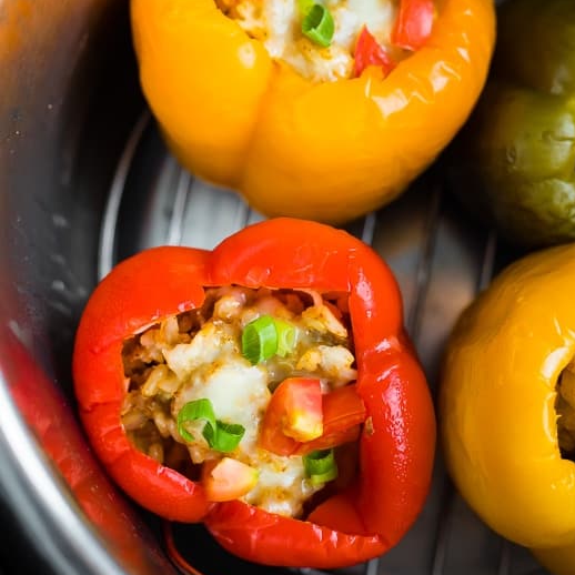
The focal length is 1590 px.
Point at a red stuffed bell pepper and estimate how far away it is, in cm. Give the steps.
Position in the image: (260, 392)
Edges: (103, 282), (423, 502)
Size in the image = sqrt((423 - 103)**2 + (502 - 282)**2) = 388 px
True size ~ 8.7 cm
Distance = focal length * true size / size in the image = 1590 * 8.7 / 388 = 35.7 cm
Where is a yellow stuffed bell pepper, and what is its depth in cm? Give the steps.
Position in the image: (311, 43)
Edges: (131, 7), (484, 77)
Size in the image = sqrt((484 - 131)**2 + (77 - 7)**2) = 360 px
True size ~ 8.5 cm
Distance = focal length * true size / size in the image = 1590 * 8.5 / 360 = 37.5 cm
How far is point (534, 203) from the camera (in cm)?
38.7
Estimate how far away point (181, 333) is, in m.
0.36
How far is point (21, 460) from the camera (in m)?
0.33
